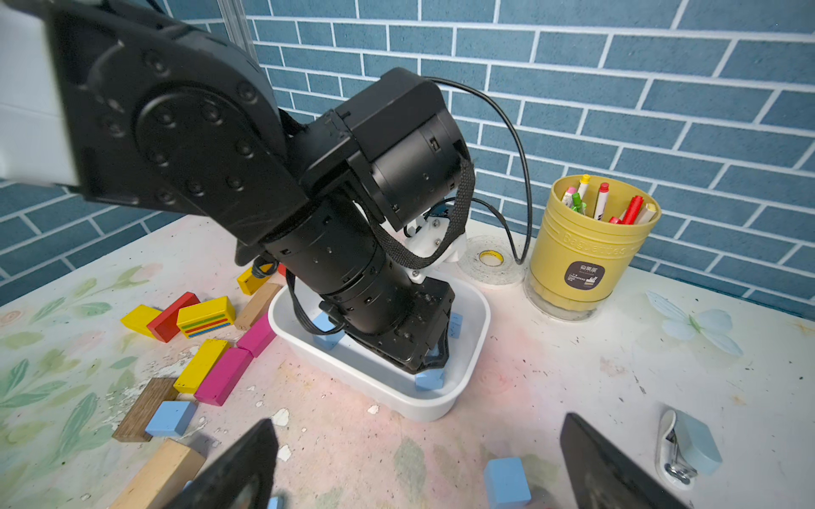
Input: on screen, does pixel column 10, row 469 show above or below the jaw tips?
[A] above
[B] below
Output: B
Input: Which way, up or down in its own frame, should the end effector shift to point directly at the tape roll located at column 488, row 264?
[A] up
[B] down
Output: B
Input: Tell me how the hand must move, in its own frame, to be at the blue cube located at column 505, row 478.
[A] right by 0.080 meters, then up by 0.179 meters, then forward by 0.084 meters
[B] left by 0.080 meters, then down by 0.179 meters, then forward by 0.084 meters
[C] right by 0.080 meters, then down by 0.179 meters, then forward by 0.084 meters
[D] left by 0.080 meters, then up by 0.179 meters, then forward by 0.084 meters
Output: C
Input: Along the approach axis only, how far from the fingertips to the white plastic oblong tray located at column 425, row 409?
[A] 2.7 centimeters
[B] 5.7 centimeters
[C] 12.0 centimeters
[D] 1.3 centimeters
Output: C
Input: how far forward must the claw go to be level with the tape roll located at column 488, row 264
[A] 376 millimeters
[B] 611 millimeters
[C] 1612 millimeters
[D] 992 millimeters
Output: A
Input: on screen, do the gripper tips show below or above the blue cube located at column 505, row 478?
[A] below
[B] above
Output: B
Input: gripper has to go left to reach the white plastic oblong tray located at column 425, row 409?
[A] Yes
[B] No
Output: B
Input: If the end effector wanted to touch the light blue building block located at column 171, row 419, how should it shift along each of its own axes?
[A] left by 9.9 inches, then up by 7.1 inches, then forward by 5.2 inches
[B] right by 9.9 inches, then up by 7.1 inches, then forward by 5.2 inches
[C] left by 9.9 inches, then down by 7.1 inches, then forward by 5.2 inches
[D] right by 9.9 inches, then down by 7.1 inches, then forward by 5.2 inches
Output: C
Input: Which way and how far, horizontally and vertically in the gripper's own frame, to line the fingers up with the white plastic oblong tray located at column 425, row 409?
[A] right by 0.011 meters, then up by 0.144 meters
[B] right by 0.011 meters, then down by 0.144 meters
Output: B
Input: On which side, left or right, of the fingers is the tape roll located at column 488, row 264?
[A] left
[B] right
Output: B
